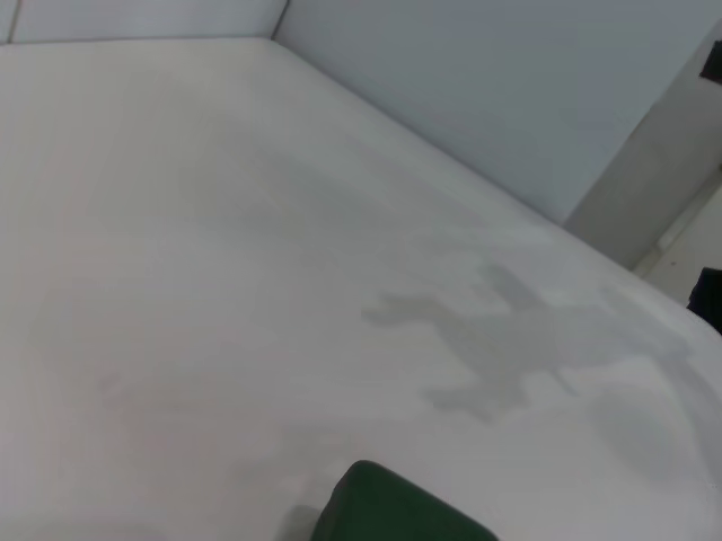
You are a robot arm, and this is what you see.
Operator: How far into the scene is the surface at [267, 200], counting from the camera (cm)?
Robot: The range from the camera to the surface at [267, 200] is 45.9 cm.
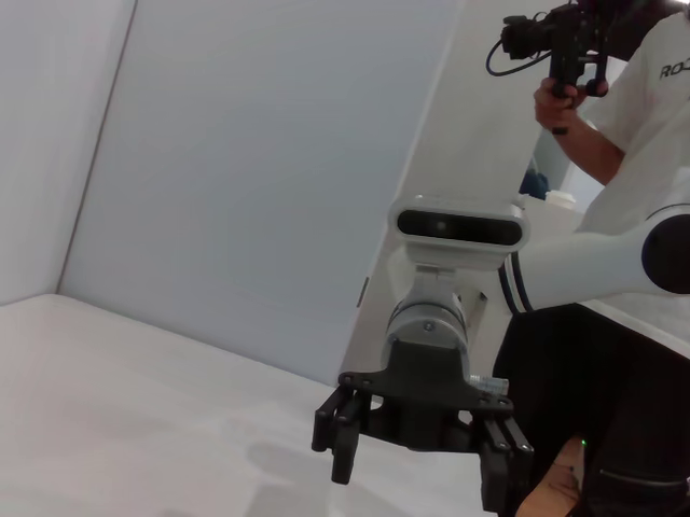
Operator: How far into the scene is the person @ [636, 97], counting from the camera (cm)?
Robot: The range from the camera to the person @ [636, 97] is 109.6 cm.
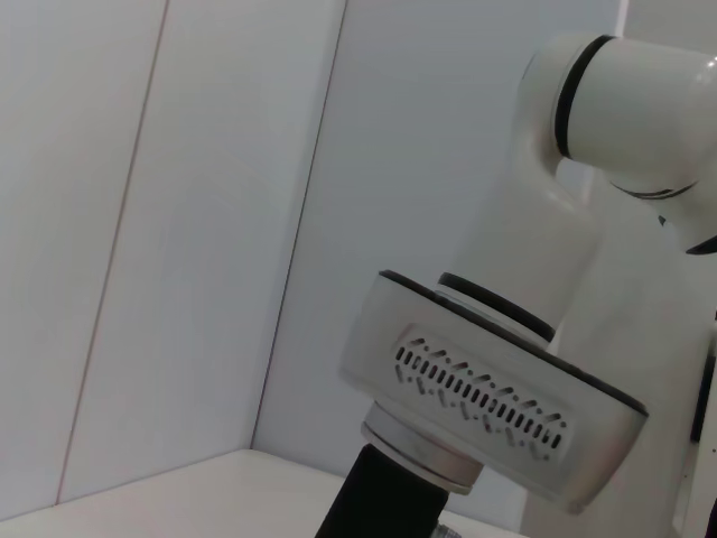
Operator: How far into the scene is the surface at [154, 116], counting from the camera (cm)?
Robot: The range from the camera to the surface at [154, 116] is 67.4 cm.
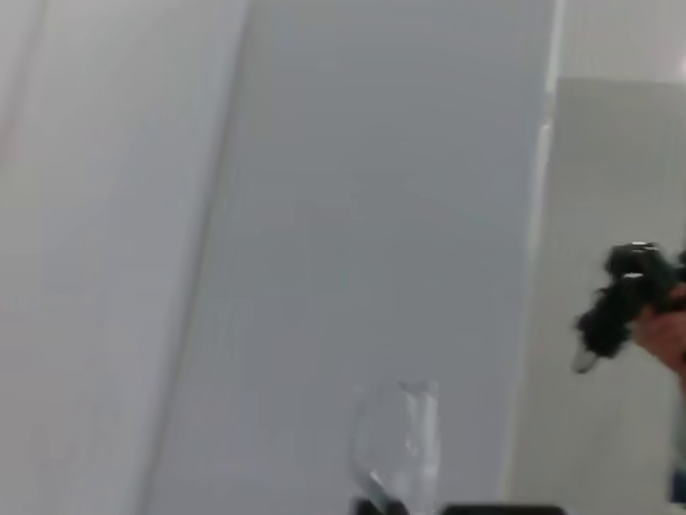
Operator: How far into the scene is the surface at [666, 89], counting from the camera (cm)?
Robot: The range from the camera to the surface at [666, 89] is 199.5 cm.
